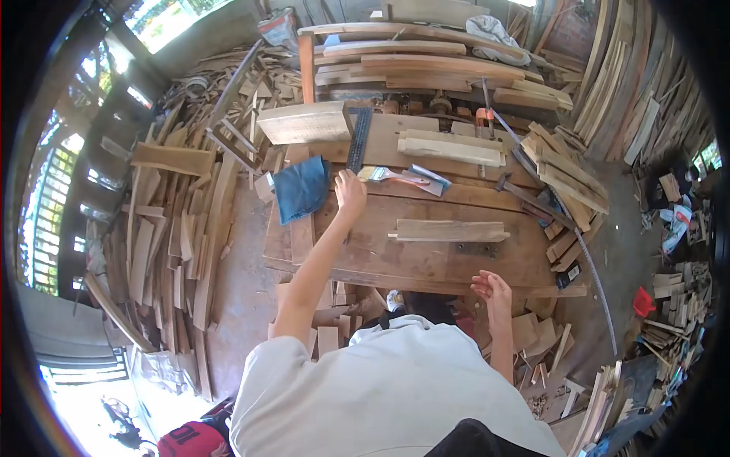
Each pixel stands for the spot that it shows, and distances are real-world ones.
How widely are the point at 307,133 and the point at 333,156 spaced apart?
0.109m

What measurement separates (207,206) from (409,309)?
5.680 ft

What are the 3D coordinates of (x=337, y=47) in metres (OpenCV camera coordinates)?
(-0.152, -0.810, 0.820)

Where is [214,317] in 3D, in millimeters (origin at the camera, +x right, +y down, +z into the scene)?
(-1282, 740, 1491)

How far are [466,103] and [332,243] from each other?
0.833 m

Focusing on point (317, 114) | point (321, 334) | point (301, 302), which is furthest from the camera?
point (321, 334)

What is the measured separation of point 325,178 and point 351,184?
0.103m

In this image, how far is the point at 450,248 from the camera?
1.863ft

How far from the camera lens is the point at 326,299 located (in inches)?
50.38

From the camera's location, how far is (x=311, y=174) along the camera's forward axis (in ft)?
1.969

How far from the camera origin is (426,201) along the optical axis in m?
0.596

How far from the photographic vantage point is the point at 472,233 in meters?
0.534

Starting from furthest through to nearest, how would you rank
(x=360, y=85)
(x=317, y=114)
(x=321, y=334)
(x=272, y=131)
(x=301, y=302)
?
(x=321, y=334) > (x=360, y=85) > (x=272, y=131) > (x=317, y=114) > (x=301, y=302)

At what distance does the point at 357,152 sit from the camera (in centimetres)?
65.4

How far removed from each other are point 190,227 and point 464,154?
6.351 ft

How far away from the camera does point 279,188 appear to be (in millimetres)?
609

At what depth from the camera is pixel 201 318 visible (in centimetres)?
143.0

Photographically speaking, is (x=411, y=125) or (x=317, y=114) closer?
(x=317, y=114)

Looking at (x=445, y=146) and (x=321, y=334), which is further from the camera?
(x=321, y=334)

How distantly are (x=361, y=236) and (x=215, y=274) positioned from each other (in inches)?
62.99

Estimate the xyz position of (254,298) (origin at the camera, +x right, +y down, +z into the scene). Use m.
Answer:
(-0.850, 0.521, 1.487)

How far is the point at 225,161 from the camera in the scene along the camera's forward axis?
5.522 feet

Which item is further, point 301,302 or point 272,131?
point 272,131
